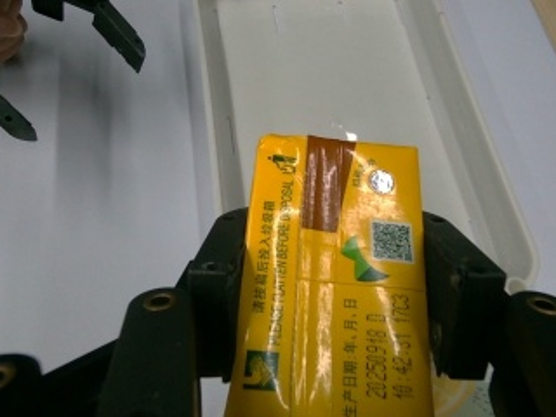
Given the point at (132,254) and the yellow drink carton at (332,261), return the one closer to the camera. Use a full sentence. Of the two, the point at (132,254) and the yellow drink carton at (332,261), the one nearest the camera is the yellow drink carton at (332,261).
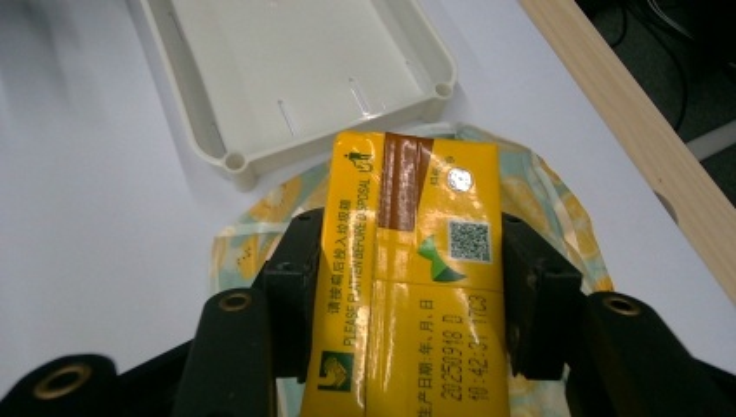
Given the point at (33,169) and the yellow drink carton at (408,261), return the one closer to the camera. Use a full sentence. Of the two, the point at (33,169) and the yellow drink carton at (408,261), the one nearest the camera is the yellow drink carton at (408,261).
